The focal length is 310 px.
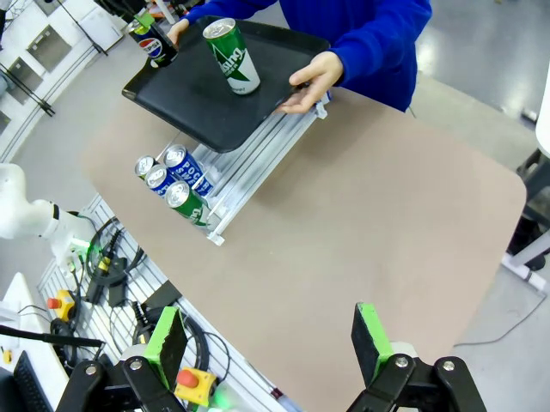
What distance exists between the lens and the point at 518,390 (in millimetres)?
938

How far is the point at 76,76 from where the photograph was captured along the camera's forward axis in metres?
3.231

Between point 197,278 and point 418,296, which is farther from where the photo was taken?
point 197,278

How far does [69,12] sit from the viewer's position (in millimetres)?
2649

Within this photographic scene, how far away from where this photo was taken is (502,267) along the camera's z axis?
1197 mm

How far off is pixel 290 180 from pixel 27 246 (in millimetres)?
2873

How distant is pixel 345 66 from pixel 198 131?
0.271 meters

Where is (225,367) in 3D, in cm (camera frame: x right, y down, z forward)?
(-11.8, 36.5, 66.8)

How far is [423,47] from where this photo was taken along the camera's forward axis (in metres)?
1.816

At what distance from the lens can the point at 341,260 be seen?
0.547m

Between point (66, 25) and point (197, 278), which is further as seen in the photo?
point (66, 25)

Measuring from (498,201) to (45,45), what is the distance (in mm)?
4443

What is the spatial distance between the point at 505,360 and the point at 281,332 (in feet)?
4.065

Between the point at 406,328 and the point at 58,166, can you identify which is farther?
the point at 58,166

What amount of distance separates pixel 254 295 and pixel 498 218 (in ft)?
1.600

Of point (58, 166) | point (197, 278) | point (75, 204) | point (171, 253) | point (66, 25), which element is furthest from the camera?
point (66, 25)

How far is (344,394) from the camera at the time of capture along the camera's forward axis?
1.484 feet

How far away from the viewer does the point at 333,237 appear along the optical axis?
568mm

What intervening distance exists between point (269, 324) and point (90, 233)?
748mm

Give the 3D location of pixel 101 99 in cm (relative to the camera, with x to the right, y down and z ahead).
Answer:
(-177.6, -116.5, 270.5)

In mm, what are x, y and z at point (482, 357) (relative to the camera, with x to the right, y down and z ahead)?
(930, 650, 1076)

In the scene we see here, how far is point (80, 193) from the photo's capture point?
87.59 inches

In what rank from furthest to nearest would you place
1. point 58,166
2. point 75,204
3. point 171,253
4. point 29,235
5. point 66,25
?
point 66,25 > point 58,166 > point 75,204 > point 29,235 > point 171,253
